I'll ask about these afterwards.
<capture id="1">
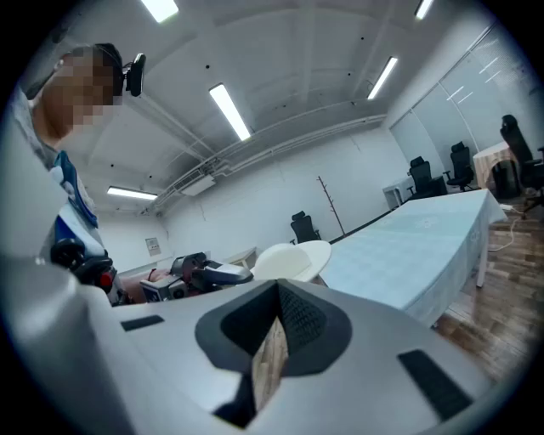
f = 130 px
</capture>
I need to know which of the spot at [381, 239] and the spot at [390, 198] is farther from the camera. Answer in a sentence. The spot at [390, 198] is more distant.
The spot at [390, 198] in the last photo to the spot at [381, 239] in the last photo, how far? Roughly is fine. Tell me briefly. Close to 3.8 metres.
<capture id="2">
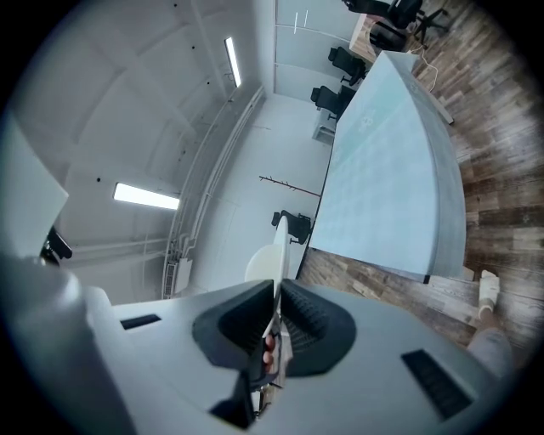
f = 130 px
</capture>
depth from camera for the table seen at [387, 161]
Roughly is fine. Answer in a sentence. That's 0.3 metres.
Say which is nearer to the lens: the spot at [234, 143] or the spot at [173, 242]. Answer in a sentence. Pretty sure it's the spot at [173, 242].
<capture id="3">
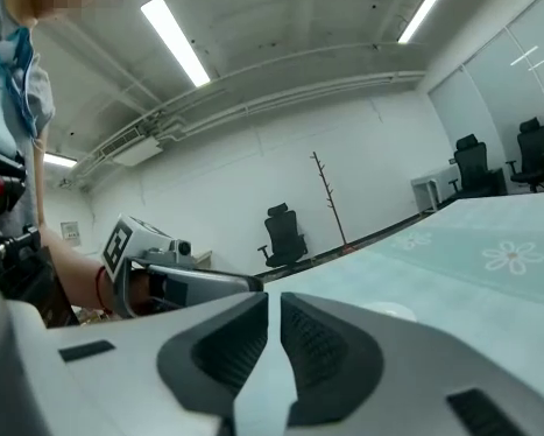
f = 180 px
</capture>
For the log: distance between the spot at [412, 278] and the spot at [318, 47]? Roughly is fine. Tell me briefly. Around 4.0 metres.
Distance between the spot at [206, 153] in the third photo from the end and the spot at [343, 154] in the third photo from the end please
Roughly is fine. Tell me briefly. 3.8 metres or so.
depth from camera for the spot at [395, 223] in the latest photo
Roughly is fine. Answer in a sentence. It's roughly 3.0 metres from the lens.
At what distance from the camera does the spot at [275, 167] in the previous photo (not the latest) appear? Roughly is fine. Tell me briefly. 3.4 metres, roughly.
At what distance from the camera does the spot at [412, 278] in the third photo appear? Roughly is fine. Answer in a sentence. It's roughly 0.4 metres from the lens.
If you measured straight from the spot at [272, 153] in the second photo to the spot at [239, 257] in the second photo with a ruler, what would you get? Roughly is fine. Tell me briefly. Looks like 3.0 metres.
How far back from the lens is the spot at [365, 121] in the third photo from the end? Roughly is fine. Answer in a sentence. It's about 2.8 metres away.
